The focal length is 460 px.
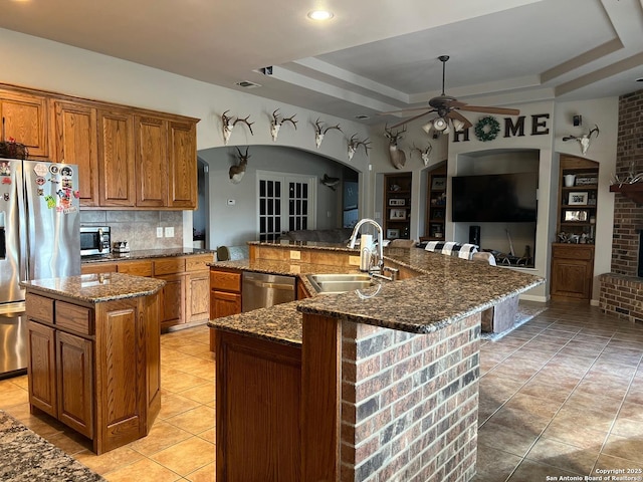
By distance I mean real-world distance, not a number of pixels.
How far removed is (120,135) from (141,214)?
3.27 feet

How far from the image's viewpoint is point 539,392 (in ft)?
11.5

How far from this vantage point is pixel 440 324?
1278 millimetres

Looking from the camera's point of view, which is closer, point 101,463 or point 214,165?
point 101,463

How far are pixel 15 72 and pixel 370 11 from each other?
3125 millimetres

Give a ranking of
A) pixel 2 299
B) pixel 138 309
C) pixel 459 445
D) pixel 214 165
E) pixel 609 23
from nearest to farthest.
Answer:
pixel 459 445 < pixel 138 309 < pixel 2 299 < pixel 609 23 < pixel 214 165

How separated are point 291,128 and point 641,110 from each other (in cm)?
474

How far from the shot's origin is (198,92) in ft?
18.0

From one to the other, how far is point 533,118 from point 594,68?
150 cm

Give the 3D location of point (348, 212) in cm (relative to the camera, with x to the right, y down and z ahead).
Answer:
(62, -67, 1071)

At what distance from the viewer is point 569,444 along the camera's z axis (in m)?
2.73

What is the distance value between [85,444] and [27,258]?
69.0 inches

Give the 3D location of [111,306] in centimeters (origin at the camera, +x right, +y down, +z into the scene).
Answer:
(-115, 36, 249)

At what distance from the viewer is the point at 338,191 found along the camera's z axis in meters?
10.4

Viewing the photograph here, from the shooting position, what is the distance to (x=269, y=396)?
1.75 m

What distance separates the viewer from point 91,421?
253 centimetres

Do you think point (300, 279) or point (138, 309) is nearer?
point (138, 309)

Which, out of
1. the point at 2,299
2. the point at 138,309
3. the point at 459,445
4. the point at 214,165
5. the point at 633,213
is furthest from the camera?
the point at 214,165

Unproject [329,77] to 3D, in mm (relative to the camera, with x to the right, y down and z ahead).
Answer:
(96, -2088, 5836)

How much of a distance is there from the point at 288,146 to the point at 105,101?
2.90 meters

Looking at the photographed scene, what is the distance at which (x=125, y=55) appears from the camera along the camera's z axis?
4.60 m

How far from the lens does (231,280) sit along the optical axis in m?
4.09

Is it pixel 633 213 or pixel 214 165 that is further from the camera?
pixel 214 165
